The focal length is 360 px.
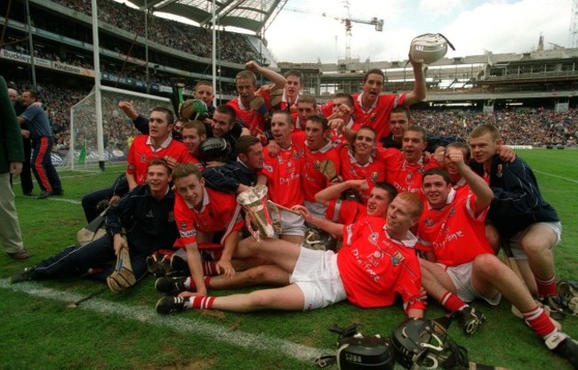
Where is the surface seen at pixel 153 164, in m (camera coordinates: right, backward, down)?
(-1.32, -3.47, -0.20)

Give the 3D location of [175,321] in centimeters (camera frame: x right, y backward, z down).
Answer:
(-84, -264, 101)

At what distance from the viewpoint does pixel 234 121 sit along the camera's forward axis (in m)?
4.50

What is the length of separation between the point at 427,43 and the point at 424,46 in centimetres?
6

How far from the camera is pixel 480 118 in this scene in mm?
47531

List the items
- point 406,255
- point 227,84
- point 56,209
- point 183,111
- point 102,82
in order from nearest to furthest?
point 406,255 < point 183,111 < point 56,209 < point 102,82 < point 227,84

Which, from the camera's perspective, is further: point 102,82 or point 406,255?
point 102,82

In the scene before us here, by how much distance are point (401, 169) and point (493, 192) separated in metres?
1.22

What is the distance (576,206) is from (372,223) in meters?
6.80

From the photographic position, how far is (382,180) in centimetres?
413

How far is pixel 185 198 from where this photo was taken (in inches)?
127

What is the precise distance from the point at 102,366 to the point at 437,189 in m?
2.82

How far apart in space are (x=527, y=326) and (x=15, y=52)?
98.6 ft

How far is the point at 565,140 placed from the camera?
1518 inches

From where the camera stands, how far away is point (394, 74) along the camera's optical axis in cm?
6125

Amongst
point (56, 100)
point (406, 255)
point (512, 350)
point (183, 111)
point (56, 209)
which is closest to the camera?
point (512, 350)

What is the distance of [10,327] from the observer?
250cm

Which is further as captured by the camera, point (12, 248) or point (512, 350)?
point (12, 248)

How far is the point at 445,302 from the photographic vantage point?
2855 mm

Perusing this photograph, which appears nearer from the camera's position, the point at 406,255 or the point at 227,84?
the point at 406,255

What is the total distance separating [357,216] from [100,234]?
276cm

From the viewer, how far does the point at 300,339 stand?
2.42m

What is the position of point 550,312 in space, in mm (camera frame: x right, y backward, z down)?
(2064, -2814, 1006)
